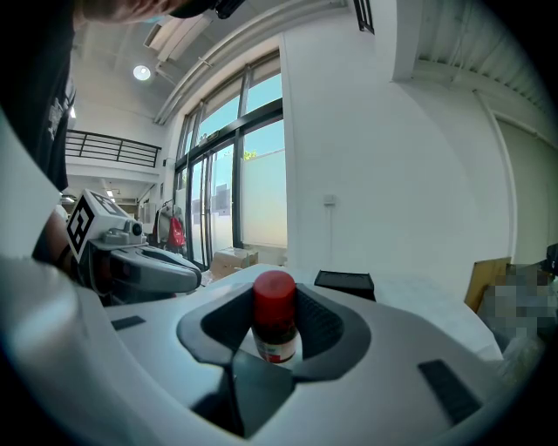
* **viewer distance to the red cap seen at (274, 322):** 0.082 m.
* **distance between the red cap seen at (274, 322) and point (350, 128):** 1.291 m.
* **the black box seen at (344, 281) distance from lens:** 0.500 m.
* **deeper object, point (350, 128) vs point (184, 197):** Point (184, 197).
